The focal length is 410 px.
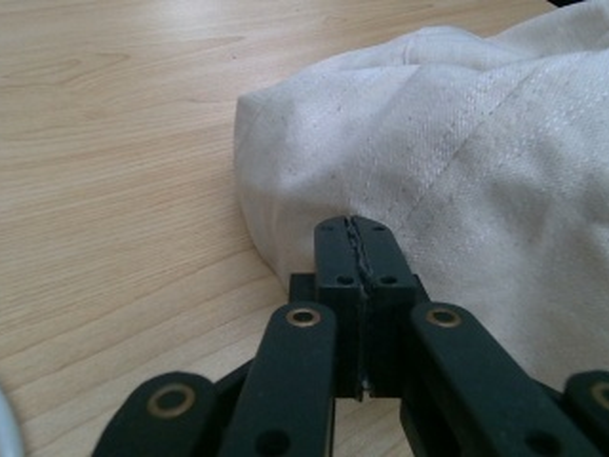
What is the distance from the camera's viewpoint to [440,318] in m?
0.07

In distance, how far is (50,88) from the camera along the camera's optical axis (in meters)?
0.21

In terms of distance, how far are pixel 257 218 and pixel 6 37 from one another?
0.642 ft

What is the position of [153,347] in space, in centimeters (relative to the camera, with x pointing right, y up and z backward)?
(-5.0, -3.9, -13.6)

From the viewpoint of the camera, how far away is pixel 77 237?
0.16 m

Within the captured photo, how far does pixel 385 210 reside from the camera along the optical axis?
107 millimetres

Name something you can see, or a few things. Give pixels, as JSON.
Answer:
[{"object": "fabric", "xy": [520, 172]}]

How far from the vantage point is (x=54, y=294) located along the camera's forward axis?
14.2 cm

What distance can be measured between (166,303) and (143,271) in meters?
0.02

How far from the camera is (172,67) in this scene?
0.23 metres

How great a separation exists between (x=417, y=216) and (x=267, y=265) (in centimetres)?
7.5

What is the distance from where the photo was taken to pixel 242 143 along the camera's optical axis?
0.16m

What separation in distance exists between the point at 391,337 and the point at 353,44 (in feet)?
0.82

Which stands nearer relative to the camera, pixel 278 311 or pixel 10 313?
pixel 278 311

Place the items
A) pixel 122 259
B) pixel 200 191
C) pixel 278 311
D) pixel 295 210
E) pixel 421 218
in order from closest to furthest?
pixel 278 311, pixel 421 218, pixel 295 210, pixel 122 259, pixel 200 191

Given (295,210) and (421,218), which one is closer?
(421,218)

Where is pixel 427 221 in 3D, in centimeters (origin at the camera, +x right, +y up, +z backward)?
(3.0, 0.2, -10.1)

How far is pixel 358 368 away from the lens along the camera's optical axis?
0.08m
